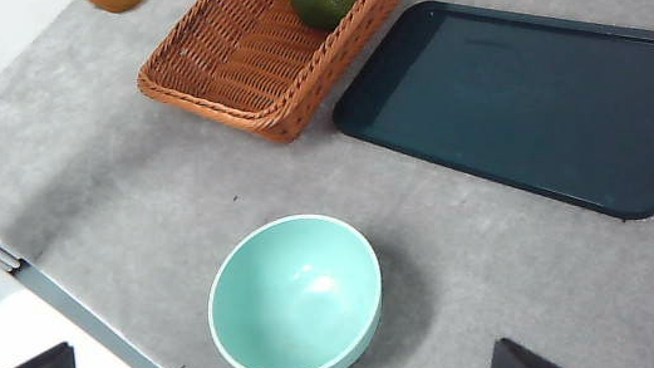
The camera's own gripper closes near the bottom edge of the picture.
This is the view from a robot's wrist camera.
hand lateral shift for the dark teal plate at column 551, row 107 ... Right by 8.0 inches
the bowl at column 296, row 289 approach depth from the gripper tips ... 10.7 inches
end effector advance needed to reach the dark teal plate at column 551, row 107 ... 13.0 inches
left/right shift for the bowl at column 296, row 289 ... Right by 0.4 inches
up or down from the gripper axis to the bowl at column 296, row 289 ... Down
